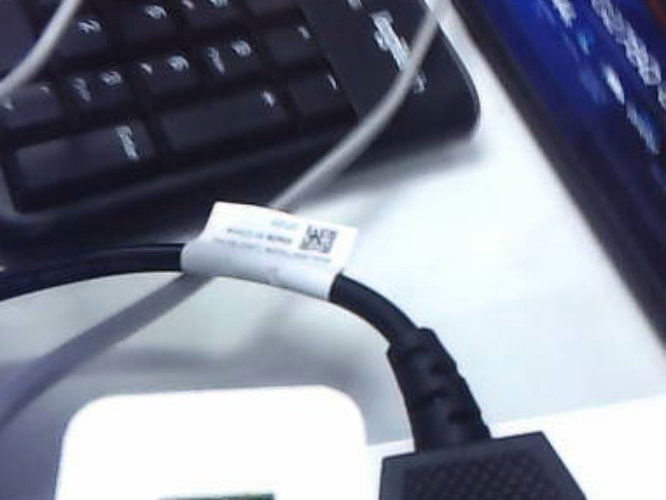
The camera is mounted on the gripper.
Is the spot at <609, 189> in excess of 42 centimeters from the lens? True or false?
false
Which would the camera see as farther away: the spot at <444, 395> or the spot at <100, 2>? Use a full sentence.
Measured from the camera, the farther of the spot at <444, 395> and the spot at <100, 2> is the spot at <100, 2>.
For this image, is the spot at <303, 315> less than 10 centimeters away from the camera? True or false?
false
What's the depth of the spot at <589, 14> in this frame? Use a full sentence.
From the lens, the spot at <589, 14> is about 28.7 centimeters away.
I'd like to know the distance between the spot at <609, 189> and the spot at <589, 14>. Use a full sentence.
distance from the spot at <609, 189> to the spot at <589, 14> is roughly 7.3 centimeters
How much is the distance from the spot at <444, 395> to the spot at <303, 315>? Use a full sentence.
In the real scene, the spot at <444, 395> and the spot at <303, 315> are separated by 8.9 centimeters, point to point.
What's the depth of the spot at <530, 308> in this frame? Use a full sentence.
The camera is separated from the spot at <530, 308> by 23.5 centimeters.
